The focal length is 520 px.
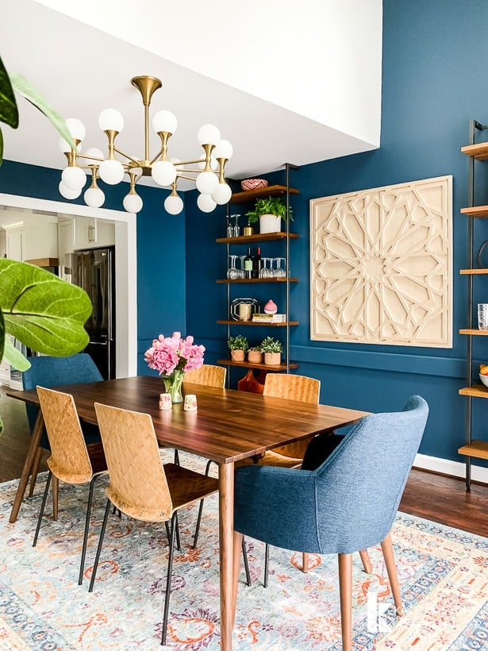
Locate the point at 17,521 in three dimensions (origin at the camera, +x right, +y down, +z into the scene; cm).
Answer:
(-124, 108, 285)

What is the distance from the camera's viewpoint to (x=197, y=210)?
17.5ft

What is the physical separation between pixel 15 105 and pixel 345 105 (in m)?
3.52

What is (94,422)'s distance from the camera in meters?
2.27

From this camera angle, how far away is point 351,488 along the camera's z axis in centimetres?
162

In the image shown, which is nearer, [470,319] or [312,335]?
[470,319]

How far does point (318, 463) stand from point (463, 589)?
2.55 ft

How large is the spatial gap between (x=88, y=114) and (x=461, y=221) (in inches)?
98.4

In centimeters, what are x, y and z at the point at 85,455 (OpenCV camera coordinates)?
(-69, 57, 226)

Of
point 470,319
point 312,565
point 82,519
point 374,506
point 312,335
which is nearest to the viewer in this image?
point 374,506

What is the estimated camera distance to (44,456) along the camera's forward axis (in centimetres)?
402

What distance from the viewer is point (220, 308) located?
5168 mm

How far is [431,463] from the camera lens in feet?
12.2

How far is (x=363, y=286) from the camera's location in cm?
400

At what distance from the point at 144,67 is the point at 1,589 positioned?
243cm

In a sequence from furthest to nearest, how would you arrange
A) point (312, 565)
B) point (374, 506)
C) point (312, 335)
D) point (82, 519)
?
point (312, 335), point (82, 519), point (312, 565), point (374, 506)

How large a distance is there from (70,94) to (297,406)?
208 cm

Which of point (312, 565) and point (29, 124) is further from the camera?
point (29, 124)

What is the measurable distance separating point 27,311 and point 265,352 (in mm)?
4090

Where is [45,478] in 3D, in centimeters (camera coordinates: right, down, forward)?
(-137, 105, 357)

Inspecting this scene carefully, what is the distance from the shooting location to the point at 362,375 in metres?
4.05

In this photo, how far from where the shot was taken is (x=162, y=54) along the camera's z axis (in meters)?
2.38

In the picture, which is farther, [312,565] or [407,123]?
[407,123]
